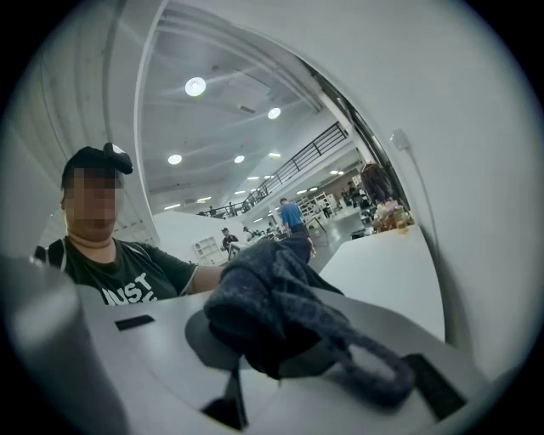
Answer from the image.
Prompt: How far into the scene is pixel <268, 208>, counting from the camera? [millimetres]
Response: Roughly 7244 millimetres.

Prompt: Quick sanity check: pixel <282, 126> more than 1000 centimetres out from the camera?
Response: No.

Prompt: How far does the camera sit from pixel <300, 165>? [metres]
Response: Roughly 5.460 metres.

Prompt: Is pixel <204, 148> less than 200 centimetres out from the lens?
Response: No.

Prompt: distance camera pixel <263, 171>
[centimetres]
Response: Roughly 677.8 centimetres.

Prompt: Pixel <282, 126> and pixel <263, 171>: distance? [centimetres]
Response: Roughly 259.7 centimetres.

